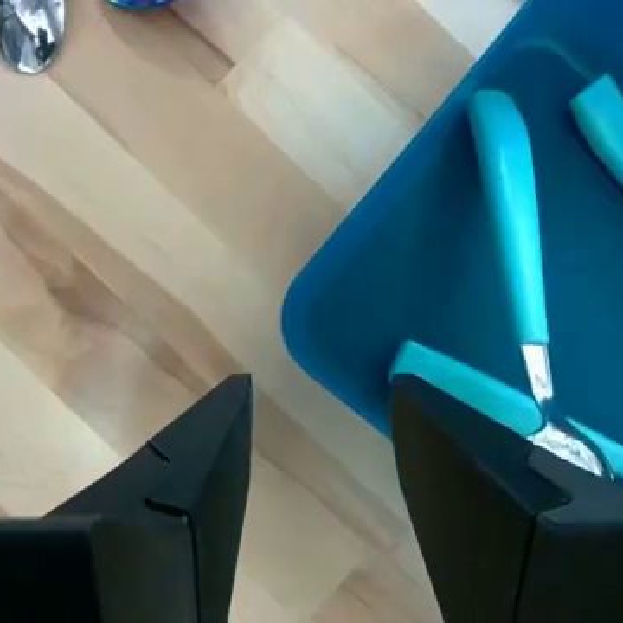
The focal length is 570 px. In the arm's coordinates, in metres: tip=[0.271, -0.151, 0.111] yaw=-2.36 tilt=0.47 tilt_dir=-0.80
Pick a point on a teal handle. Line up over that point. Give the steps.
Teal handle: at (620, 141)
Spot straight below the gripper: (307, 388)
Error right in the picture: about 0.123 m
Error up in the picture: about 0.097 m
Picture right, in the arm's axes = (cos(yaw), sin(yaw)) = (cos(-2.36), sin(-2.36)) = (-0.710, -0.704)
Picture up, in the arm's axes = (-sin(yaw), cos(yaw)) = (0.704, -0.710)
Move = error right * picture right + error up * picture up = 0.123 * (-0.710, -0.704) + 0.097 * (0.704, -0.710) = (-0.019, -0.155) m
Target = tip + move = (0.271, -0.151) + (-0.019, -0.155) = (0.252, -0.306) m
Length of the move = sqrt((-0.019)^2 + (-0.155)^2) = 0.156 m
Lined up to begin with (within 0.02 m)? 0.156 >= 0.02, so no
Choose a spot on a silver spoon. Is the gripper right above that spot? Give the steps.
Silver spoon: at (32, 25)
Spot straight below the gripper: (307, 388)
Error right in the picture: about -0.111 m
Error up in the picture: about 0.144 m
Picture right, in the arm's axes = (cos(yaw), sin(yaw)) = (cos(-2.36), sin(-2.36)) = (-0.710, -0.704)
Picture up, in the arm's axes = (-sin(yaw), cos(yaw)) = (0.704, -0.710)
Move = error right * picture right + error up * picture up = -0.111 * (-0.710, -0.704) + 0.144 * (0.704, -0.710) = (0.180, -0.024) m
Target = tip + move = (0.271, -0.151) + (0.180, -0.024) = (0.451, -0.175) m
Length of the move = sqrt(0.180^2 + (-0.024)^2) = 0.182 m
Lined up (within 0.02 m)? 0.182 >= 0.02, so no
